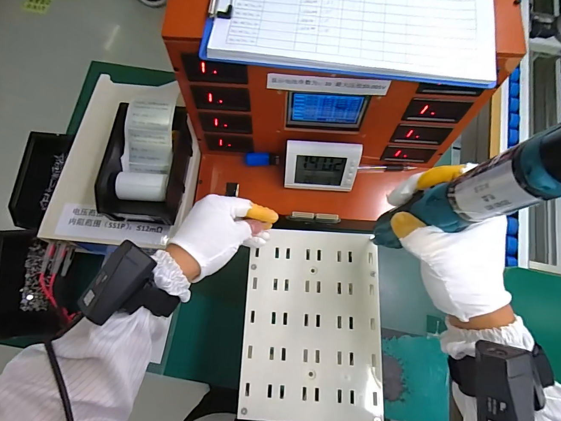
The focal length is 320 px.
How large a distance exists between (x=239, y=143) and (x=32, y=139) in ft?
1.301

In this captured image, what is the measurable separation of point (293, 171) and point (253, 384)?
0.303 meters

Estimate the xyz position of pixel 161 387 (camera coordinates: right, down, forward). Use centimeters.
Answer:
(-55.6, 82.5, 147.1)

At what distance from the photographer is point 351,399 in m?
0.389

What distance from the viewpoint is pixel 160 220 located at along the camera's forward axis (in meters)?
0.452

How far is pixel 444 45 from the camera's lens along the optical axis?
34.3cm

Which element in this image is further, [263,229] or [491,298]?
[263,229]

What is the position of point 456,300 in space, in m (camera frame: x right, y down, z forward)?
(0.141, 0.072, 0.261)

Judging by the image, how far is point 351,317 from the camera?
0.418 m

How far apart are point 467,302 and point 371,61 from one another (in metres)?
0.248

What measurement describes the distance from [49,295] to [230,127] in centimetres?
37.9

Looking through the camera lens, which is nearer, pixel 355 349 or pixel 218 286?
pixel 355 349

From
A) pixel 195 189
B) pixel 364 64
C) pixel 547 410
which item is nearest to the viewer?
pixel 547 410

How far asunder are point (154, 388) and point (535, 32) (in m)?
1.867

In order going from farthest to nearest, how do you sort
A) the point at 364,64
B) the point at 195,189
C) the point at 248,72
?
the point at 195,189, the point at 248,72, the point at 364,64

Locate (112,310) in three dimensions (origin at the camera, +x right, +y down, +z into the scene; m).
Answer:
(-0.147, 0.087, 0.274)

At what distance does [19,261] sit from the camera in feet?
1.821

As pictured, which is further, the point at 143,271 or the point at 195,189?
the point at 195,189

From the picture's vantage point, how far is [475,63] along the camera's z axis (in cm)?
33.9

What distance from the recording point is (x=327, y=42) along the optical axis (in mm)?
343

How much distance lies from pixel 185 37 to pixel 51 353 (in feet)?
1.150

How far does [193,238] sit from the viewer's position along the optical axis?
1.094 feet

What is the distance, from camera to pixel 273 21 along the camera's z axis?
352mm
